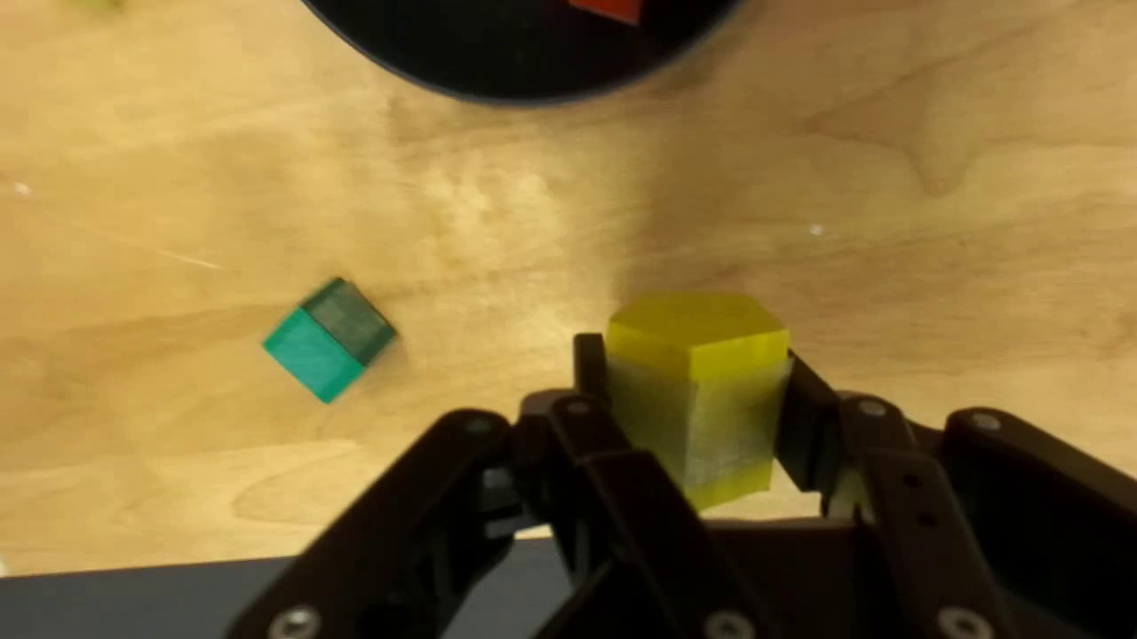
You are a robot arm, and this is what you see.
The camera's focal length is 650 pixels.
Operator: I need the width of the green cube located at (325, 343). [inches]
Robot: 1.8 inches
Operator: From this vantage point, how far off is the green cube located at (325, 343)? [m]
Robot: 0.264 metres
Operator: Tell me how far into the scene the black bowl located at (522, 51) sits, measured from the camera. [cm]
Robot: 23.2 centimetres
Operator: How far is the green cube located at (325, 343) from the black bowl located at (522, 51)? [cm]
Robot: 13.7 centimetres
